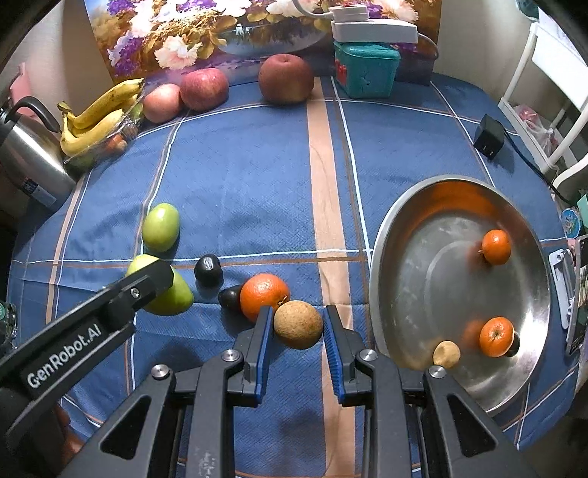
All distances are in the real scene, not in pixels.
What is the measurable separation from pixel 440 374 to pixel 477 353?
16.3 centimetres

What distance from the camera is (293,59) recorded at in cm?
24.2

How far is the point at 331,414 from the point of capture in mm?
147

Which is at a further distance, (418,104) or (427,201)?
(418,104)

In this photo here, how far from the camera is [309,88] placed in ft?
0.881

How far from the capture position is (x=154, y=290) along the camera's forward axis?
0.106 meters

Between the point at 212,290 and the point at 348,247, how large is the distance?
4.99 inches

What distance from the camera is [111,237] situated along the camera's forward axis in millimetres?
234

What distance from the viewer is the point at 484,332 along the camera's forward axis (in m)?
0.143

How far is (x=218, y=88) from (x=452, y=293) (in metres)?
0.390

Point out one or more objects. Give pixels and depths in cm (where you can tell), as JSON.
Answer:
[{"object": "teal box", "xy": [367, 70], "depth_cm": 24.1}, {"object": "round tan fruit", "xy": [297, 324], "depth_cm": 10.9}, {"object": "black adapter", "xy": [488, 137]}, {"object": "small tan fruit", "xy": [446, 354], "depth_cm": 14.0}, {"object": "steel bowl", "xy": [410, 272], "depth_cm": 18.8}, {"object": "steel kettle", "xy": [28, 163]}]

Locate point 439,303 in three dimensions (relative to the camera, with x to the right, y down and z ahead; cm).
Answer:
(13.2, 5.6, 17.5)

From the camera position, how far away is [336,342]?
0.286ft

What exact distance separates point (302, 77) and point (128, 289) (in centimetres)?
29.8

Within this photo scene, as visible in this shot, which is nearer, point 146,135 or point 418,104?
point 418,104

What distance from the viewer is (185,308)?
141mm

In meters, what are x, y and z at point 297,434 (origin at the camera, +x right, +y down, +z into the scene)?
(0.002, 0.160, 0.141)

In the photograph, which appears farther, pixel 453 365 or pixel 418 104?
pixel 418 104
